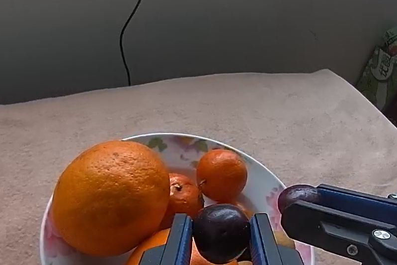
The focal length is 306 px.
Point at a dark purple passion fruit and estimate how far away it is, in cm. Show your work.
Position in the image: (220, 230)
Edges: (220, 204), (223, 264)
Size in pixels = √((223 - 220)² + (264 - 204)²) = 60 px
True size ≈ 2.4 cm
Depth = focal length × true size / size in pixels = 306 × 2.4 / 60 = 12.2 cm
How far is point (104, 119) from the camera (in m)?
0.283
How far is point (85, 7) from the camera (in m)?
0.357
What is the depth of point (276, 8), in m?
0.521
